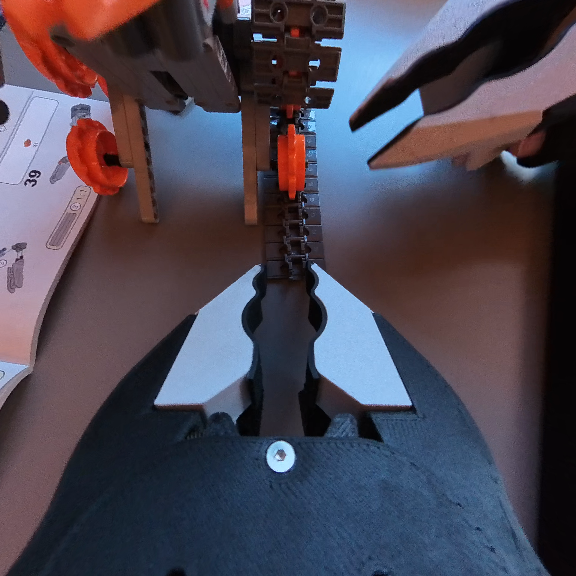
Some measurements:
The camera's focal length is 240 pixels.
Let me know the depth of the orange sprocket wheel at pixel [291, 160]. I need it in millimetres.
130
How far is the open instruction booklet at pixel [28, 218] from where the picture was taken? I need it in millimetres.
151
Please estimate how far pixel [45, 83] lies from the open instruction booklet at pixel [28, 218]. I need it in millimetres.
112
